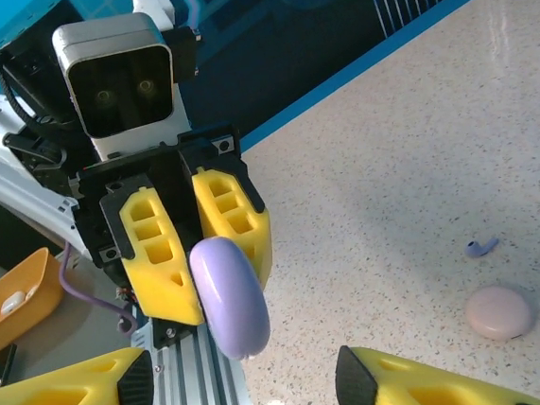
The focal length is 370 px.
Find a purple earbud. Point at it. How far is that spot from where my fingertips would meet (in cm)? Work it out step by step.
Where the fingertips would meet: pixel (244, 365), depth ≈ 9.3 cm
Purple earbud: pixel (481, 247), depth ≈ 37.3 cm
Forward = object depth − fingertip depth = 37.3 − 9.3 = 28.0 cm
Right of the fingertips ≈ 24.5 cm
Down from the fingertips ≈ -1.5 cm
Straight-line distance = √(forward² + right² + down²) = √(28.0² + 24.5² + (-1.5)²) = 37.2 cm
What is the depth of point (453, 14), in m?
0.659
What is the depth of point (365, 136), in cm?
58.0
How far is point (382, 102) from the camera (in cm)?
60.9
